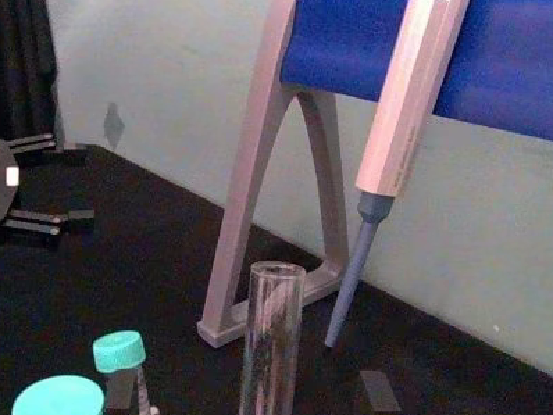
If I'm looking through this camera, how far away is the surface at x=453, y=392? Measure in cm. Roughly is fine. It's roughly 40cm from the lens.
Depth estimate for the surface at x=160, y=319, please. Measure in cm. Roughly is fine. Its depth is about 46cm.
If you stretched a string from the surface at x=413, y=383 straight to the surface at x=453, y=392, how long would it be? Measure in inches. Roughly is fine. Best guess: 1in.
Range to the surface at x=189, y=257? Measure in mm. Estimated at 561mm.
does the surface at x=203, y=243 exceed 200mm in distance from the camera yes
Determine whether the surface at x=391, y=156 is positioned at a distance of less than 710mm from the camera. yes
